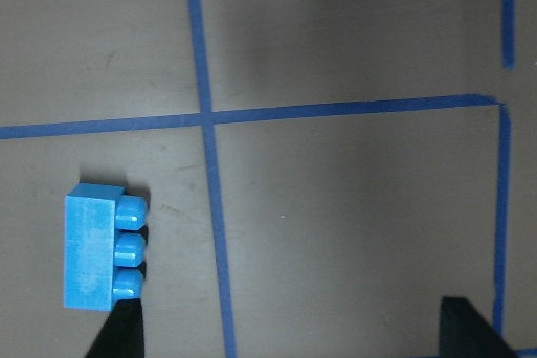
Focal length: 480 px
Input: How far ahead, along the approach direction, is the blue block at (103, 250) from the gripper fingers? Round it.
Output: 21cm
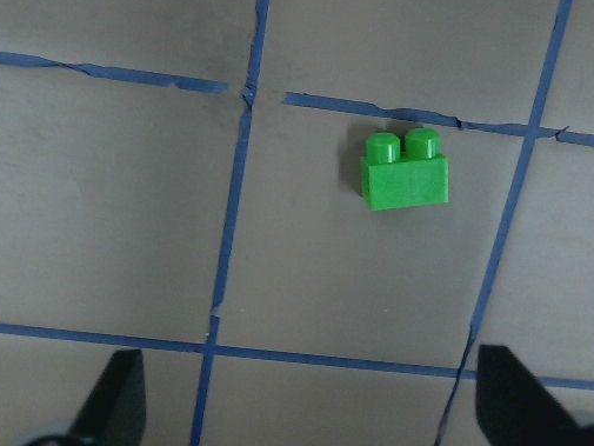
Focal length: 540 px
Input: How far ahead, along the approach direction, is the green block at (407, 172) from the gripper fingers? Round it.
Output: 27cm
